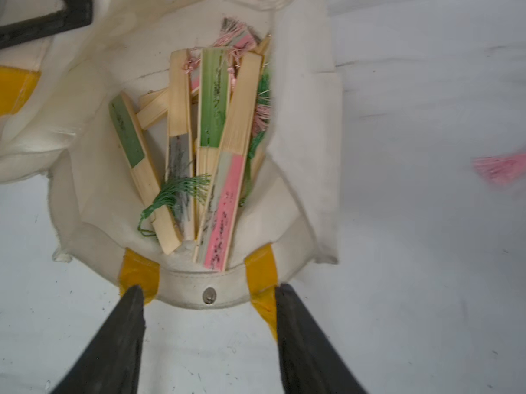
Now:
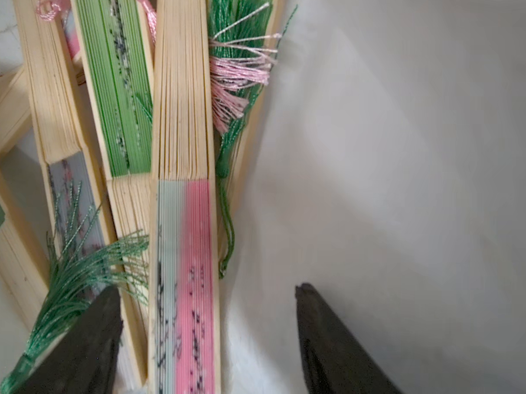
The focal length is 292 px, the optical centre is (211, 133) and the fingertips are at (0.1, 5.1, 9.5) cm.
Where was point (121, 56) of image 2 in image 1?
[216, 94]
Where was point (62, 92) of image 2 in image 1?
[184, 105]
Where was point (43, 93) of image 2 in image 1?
[175, 105]
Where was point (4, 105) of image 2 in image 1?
[150, 107]
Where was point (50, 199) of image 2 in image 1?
[167, 152]
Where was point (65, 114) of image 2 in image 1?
[183, 115]
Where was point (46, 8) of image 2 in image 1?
[185, 67]
